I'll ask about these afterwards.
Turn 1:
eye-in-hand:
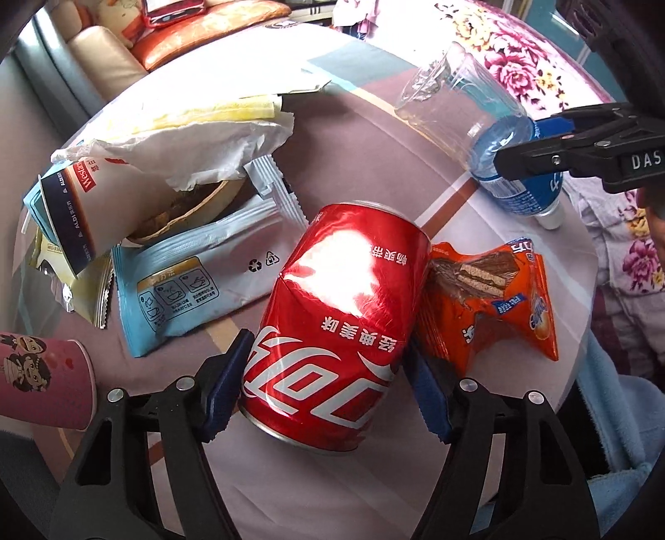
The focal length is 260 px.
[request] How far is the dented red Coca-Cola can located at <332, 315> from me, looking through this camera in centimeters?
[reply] 8.6 centimeters
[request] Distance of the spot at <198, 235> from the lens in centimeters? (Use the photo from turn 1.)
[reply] 10.3 centimeters
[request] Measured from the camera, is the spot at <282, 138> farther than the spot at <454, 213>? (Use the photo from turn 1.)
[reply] Nope
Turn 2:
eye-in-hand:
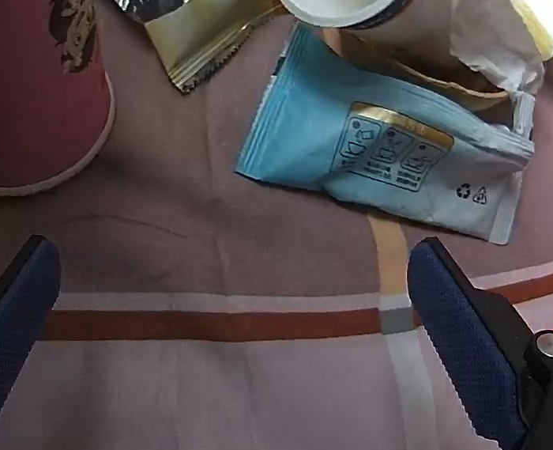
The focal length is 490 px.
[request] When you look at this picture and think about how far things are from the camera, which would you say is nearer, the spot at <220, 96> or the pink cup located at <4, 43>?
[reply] The pink cup located at <4, 43>
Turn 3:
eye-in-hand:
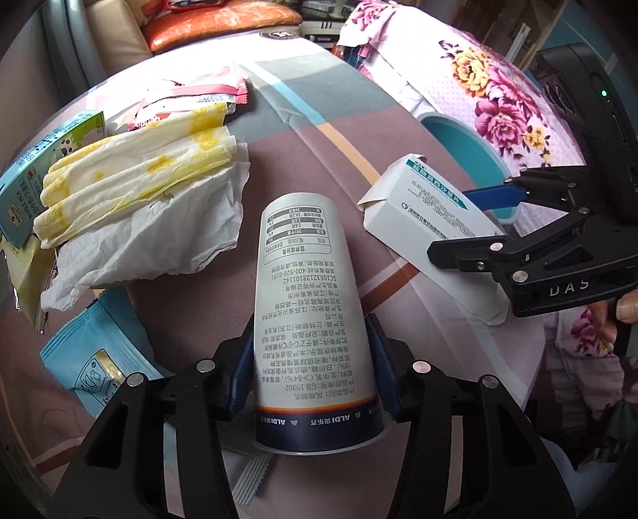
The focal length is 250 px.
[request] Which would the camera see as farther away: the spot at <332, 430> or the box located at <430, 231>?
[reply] The box located at <430, 231>
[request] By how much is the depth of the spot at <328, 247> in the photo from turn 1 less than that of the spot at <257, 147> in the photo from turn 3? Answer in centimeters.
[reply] 7.6 centimeters
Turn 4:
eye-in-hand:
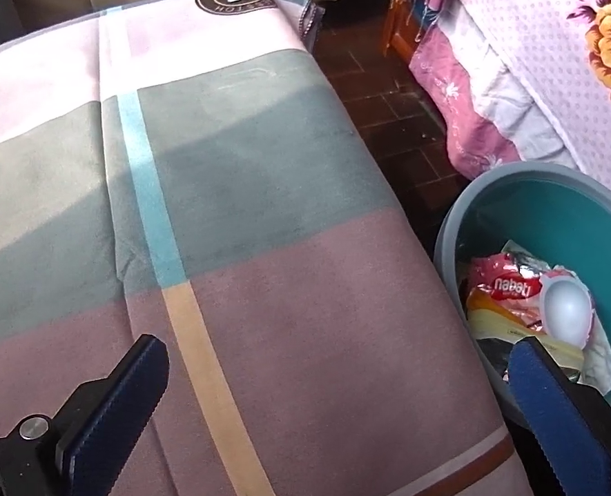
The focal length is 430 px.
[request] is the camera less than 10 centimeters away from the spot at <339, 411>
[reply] Nope
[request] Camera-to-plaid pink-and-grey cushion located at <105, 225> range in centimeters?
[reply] 22.0 centimeters
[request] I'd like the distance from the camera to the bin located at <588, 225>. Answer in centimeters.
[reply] 34.8 centimeters
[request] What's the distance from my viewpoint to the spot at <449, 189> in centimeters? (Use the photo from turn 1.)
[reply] 16.1 centimeters
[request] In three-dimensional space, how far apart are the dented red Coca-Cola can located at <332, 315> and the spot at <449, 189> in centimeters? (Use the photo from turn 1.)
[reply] 13.6 centimeters
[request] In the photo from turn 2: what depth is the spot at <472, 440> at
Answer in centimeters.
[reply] 17.5 centimeters
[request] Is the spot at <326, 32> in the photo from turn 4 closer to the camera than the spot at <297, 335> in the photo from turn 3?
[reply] Nope
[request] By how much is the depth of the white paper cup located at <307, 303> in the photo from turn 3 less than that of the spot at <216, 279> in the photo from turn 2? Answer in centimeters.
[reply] 7.7 centimeters
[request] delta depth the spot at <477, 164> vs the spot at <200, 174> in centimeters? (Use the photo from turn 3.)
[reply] 27.6 centimeters
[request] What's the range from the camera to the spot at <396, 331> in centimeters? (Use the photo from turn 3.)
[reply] 13.8 centimeters
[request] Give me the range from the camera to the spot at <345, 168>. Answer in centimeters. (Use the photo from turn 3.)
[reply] 17.8 centimeters
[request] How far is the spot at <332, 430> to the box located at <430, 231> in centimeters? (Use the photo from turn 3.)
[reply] 12.4 centimeters
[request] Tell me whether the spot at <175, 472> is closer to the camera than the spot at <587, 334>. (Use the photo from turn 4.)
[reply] Yep
